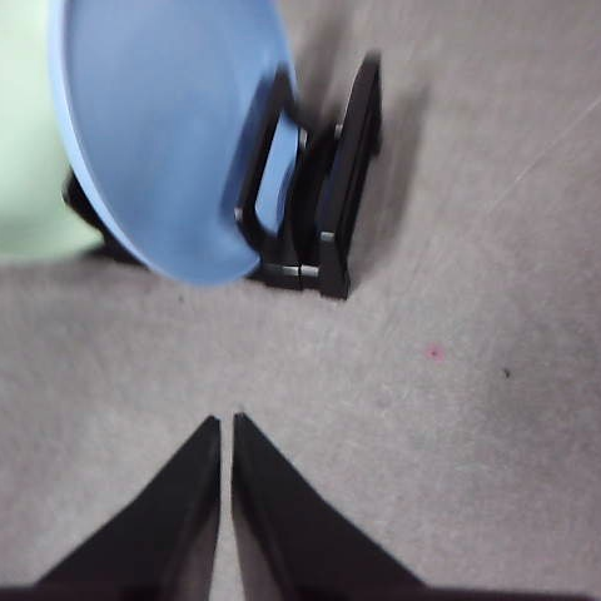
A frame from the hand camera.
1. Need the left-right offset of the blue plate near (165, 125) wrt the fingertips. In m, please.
Left 0.031 m
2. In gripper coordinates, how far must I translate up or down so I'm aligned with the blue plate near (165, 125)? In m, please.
Up 0.050 m
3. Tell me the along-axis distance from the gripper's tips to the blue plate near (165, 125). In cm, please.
20.4 cm
